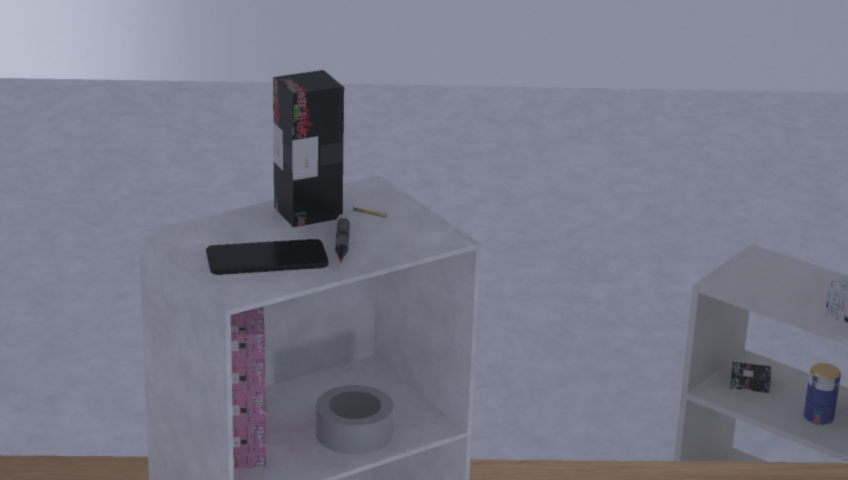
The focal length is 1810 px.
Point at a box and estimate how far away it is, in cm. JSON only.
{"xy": [308, 147], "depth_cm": 247.6}
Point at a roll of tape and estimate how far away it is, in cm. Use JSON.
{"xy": [354, 419], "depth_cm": 255.5}
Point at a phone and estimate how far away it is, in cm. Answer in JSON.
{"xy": [266, 256], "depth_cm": 241.9}
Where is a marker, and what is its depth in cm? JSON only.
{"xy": [342, 236], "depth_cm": 245.8}
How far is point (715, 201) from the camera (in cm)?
624.3
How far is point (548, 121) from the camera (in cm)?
684.8
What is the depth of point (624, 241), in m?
5.94
